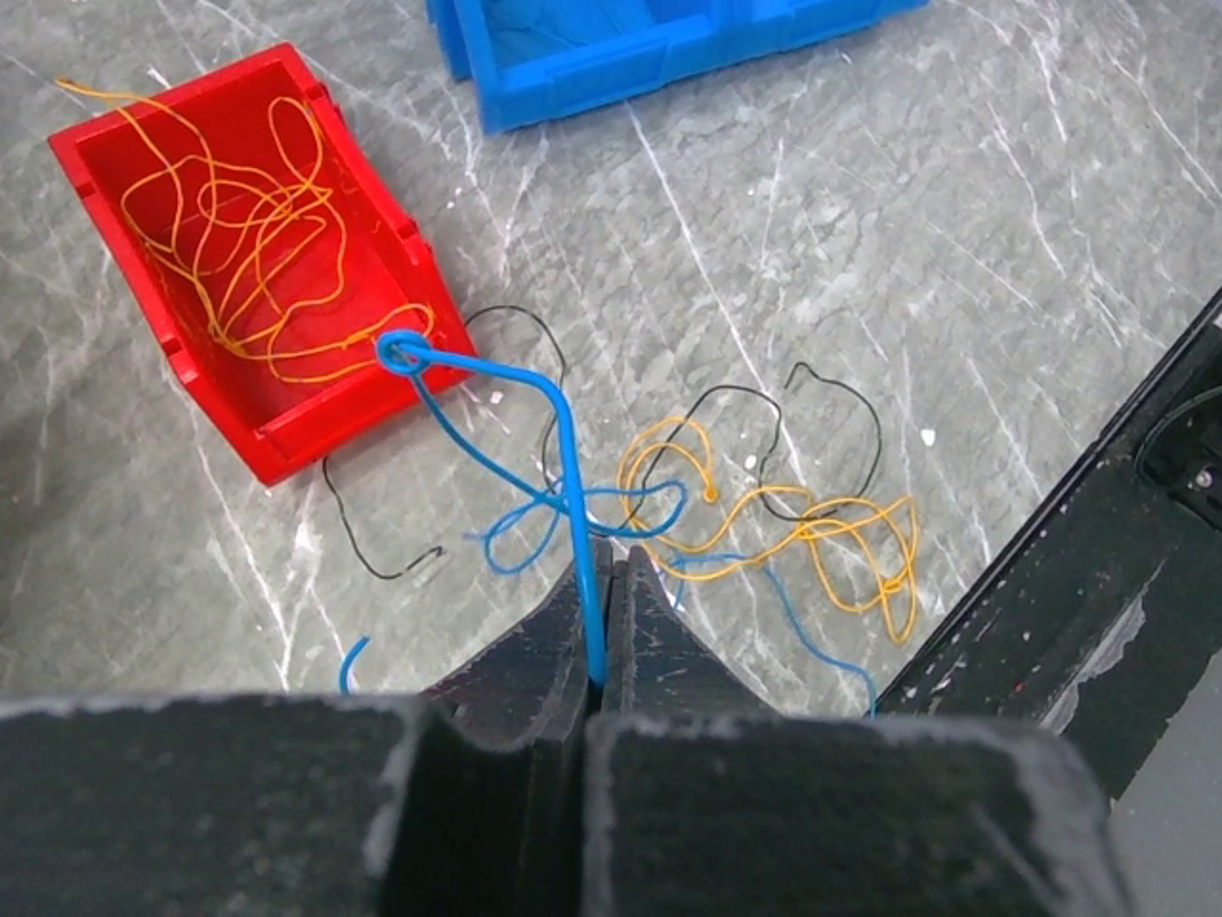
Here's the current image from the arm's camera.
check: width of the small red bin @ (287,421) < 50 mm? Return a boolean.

False

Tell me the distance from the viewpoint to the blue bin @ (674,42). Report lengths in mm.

Roughly 462 mm.

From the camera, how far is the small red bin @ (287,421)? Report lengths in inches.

Roughly 15.0 in.

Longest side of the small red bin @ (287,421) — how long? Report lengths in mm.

Roughly 182 mm.

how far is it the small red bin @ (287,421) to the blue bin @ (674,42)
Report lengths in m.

Roughly 0.295 m.

